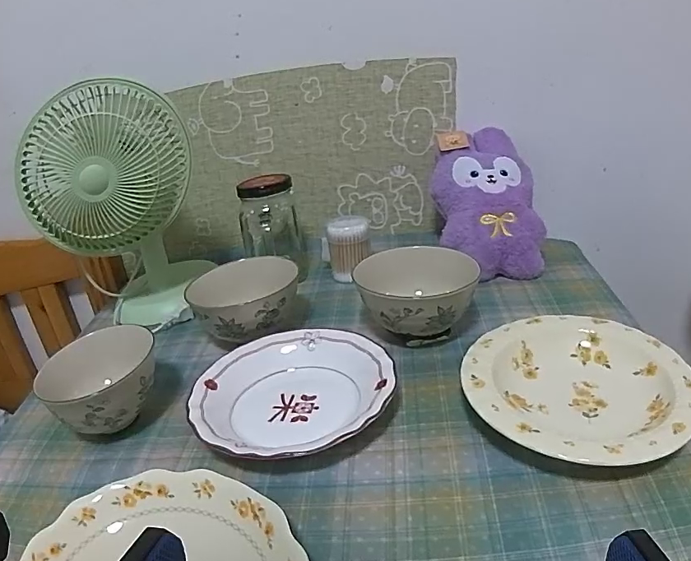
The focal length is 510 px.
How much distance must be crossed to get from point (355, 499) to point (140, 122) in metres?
0.440

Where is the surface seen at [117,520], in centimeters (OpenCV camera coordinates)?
(-16.7, 16.0, 30.5)

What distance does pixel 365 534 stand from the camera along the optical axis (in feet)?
0.976

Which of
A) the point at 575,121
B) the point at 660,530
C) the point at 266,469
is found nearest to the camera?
the point at 660,530

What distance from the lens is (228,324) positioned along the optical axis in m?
0.493

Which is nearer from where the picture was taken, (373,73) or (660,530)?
(660,530)

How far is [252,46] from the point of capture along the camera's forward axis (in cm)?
66.9

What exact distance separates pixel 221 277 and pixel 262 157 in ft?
0.800

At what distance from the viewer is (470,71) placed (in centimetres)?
66.0

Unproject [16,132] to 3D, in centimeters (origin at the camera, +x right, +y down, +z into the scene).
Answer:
(-57.2, -28.9, 72.8)

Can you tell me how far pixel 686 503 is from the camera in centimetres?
27.0

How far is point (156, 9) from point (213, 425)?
2.020 feet

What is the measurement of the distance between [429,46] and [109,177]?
1.457 feet

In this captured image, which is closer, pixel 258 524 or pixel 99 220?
pixel 258 524

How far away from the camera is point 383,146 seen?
71.8 centimetres

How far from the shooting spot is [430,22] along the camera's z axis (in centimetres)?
63.7

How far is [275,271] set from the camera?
57.1cm

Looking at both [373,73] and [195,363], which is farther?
[373,73]

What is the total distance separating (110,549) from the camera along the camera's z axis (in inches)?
11.33

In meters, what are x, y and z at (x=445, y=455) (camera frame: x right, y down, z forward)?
(0.074, 0.129, 0.355)

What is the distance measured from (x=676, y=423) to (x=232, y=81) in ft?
2.251

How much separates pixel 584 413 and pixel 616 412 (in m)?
0.028

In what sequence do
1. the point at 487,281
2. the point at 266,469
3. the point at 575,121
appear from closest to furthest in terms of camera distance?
the point at 266,469
the point at 487,281
the point at 575,121
